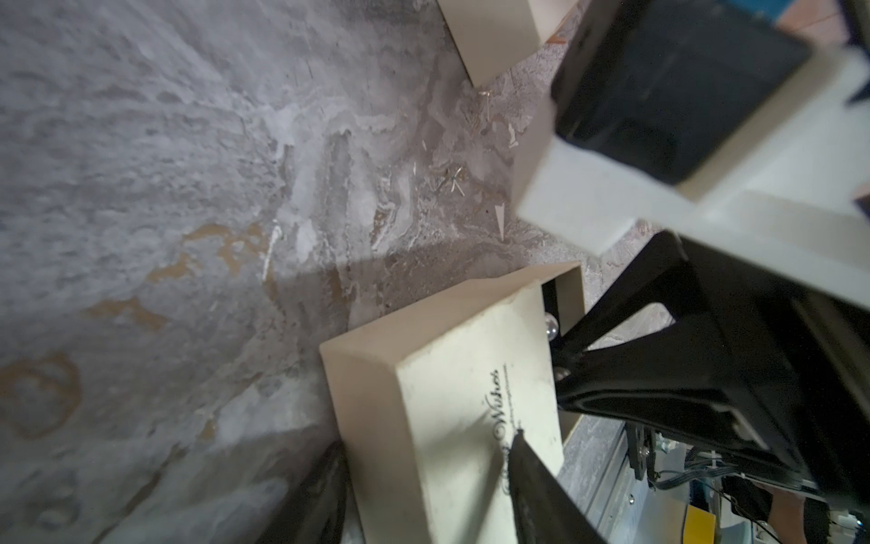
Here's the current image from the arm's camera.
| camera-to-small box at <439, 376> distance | 8 centimeters |
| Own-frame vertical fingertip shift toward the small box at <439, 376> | up |
